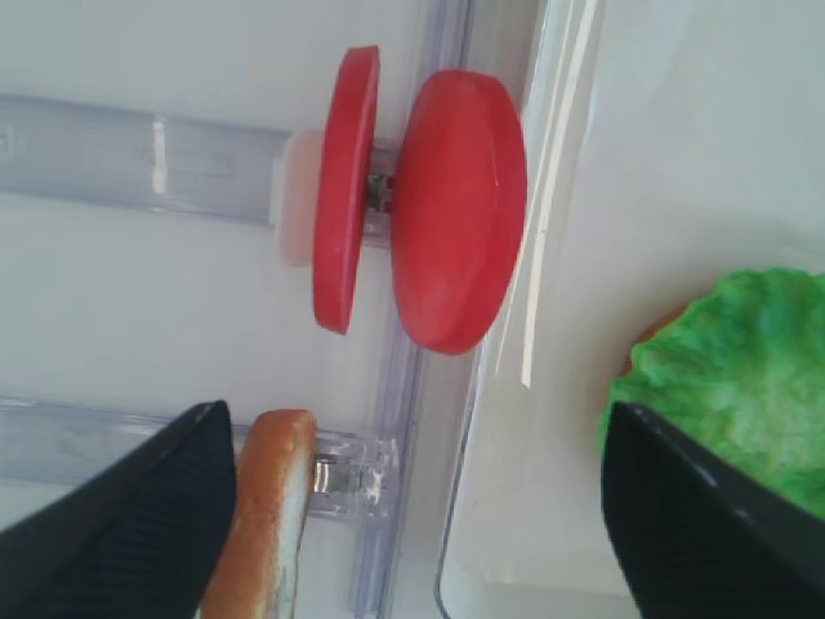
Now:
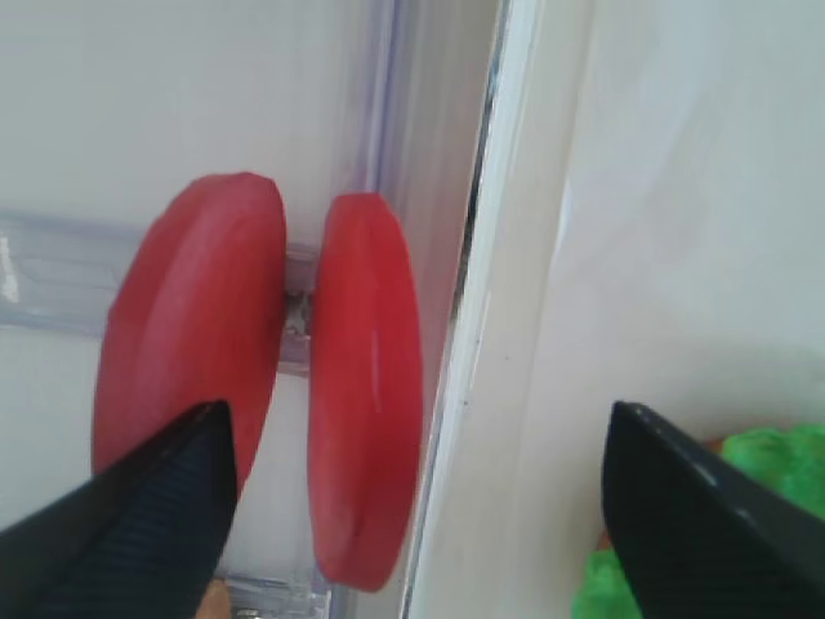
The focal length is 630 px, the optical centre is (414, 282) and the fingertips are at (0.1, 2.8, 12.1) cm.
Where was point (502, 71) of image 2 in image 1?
out of view
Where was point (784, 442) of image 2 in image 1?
[761, 279]
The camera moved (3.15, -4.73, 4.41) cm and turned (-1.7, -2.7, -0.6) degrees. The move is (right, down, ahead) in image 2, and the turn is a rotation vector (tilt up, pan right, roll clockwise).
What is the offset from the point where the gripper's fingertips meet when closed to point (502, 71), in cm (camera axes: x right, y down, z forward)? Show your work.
Match in image 1: out of view, so can't triangulate
Depth ≈ 16.4 cm
Right of the camera = (x − centre x) × depth / focal length = (502 − 414) × 16.4 / 630 = 2.3 cm
Down from the camera = (y − centre y) × depth / focal length = (71 − 282) × 16.4 / 630 = -5.5 cm
Offset = (right, down, depth) − fingertips = (2.3, -5.5, 16.4) − (0.1, 2.8, 12.1) = (2.2, -8.3, 4.3) cm
Between the fingers? no
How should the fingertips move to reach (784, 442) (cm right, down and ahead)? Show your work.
Match in image 1: (761, 279)
Lens distortion: small
With the camera's turn undone = (761, 279) rotated by (1.7, 2.7, 0.6) degrees = (801, 264)
Shift in y = 264 − 442 = -178 px
Pixels from centre = 264 − 282 = -18 px
Depth = (focal length × move down − pixels from centre × move ahead) / shift = (630 × (-4.73) − (-18) × 4.41) / (-178) = (-2979.9 − (-79.38)) / (-178) = -2900.52 / (-178) = 16.3 cm
Right of the camera = (x − centre x) × depth / focal length = (784 − 414) × 16.3 / 630 = 9.6 cm
Down from the camera = (y − centre y) × depth / focal length = (442 − 282) × 16.3 / 630 = 4.1 cm
Offset = (right, down, depth) − fingertips = (9.6, 4.1, 16.3) − (0.1, 2.8, 12.1) = (9.5, 1.3, 4.2) cm
Between the fingers? no
